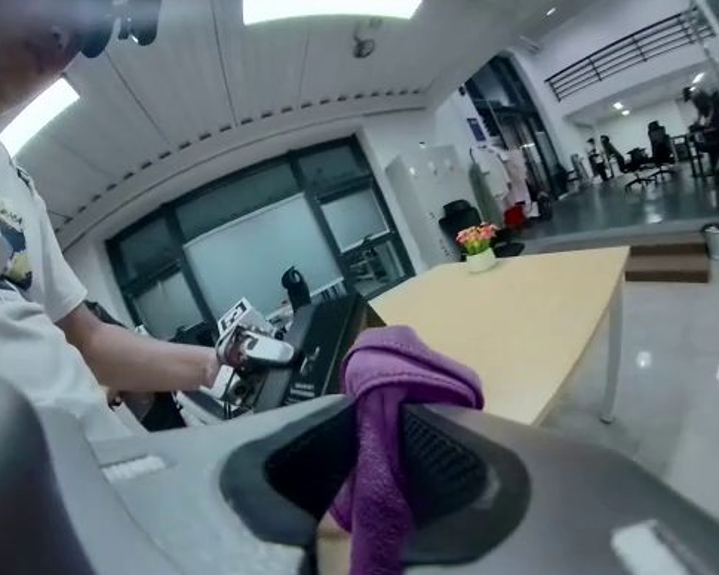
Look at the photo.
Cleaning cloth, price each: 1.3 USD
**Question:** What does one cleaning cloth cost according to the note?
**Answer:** 1.3 USD

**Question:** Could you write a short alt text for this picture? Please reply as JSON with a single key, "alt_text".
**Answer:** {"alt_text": "A gripper holds a purple cloth in a bright office while a person in a white T-shirt stands to the left."}

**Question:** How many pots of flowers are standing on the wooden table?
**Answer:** Just one.

**Question:** Compute the depth of the spot near (266, 349) in camera coordinates. Tell me briefly.
**Answer:** Looks like 27 centimetres.

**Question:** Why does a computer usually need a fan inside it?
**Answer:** A fan moves hot air away from parts such as the processor so they don't overheat.

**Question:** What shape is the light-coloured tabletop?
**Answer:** The tabletop looks rectangular, though the wide lens distorts it a little.

